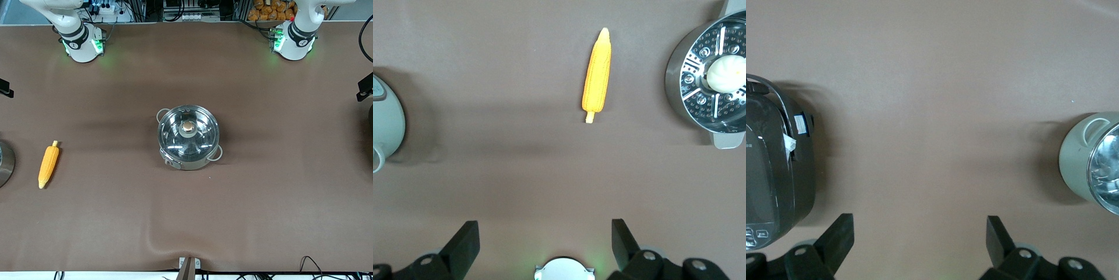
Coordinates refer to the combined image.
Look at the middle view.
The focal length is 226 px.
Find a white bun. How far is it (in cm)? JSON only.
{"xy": [725, 73], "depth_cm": 46.7}
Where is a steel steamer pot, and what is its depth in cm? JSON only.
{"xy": [679, 87], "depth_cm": 44.3}
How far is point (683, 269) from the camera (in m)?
0.099
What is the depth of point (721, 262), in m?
0.655
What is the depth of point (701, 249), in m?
0.645
